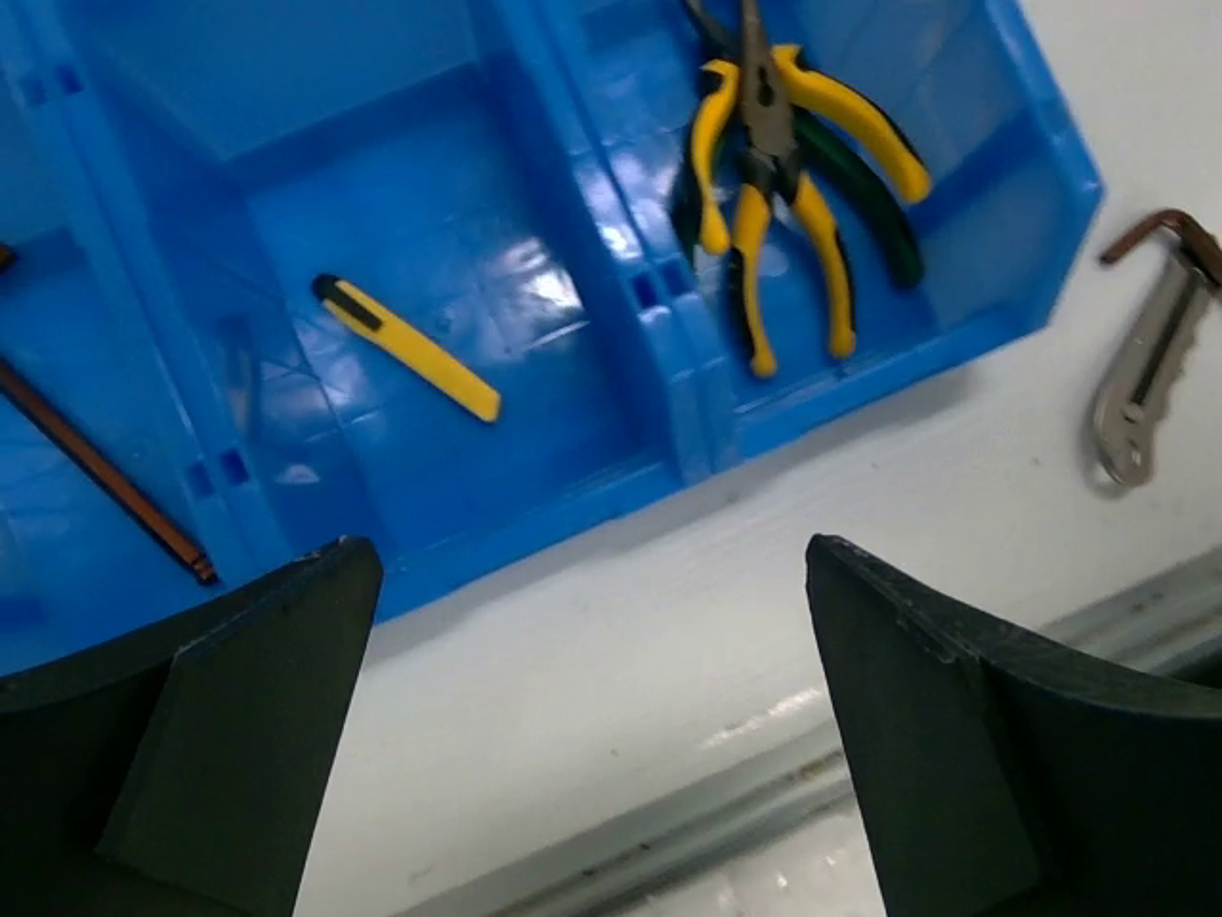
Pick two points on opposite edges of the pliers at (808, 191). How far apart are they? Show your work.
Actual span ≈ 10.2 cm
Opposite edges: (680, 184), (924, 198)
Apparent span = √((924 - 680)² + (198 - 184)²) = 244 px
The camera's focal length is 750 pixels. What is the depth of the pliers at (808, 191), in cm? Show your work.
Distance = focal length × actual span / apparent span = 750 × 10.2 / 244 = 31.4 cm
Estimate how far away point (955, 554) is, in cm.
35.3
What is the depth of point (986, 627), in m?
0.09
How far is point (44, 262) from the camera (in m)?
0.34
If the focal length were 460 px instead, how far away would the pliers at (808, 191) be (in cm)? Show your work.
Distance = focal length × actual span / apparent span = 460 × 10.2 / 244 = 19.2 cm
